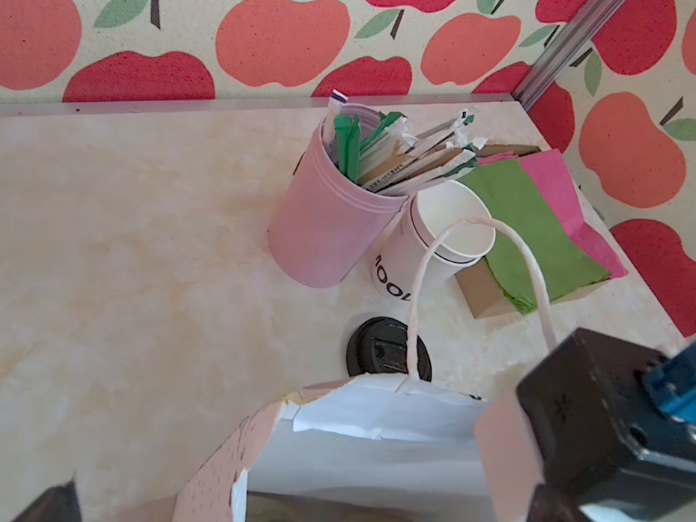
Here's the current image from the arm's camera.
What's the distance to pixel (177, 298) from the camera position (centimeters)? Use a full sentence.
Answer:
In camera coordinates, pixel (177, 298) has a depth of 47.8 centimeters.
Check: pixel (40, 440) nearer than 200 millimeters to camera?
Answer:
no
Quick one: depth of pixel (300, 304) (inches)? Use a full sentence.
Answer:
Along the camera's viewing axis, pixel (300, 304) is 21.1 inches out.
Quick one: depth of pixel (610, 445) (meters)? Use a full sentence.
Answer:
Pixel (610, 445) appears at a camera distance of 0.127 meters.
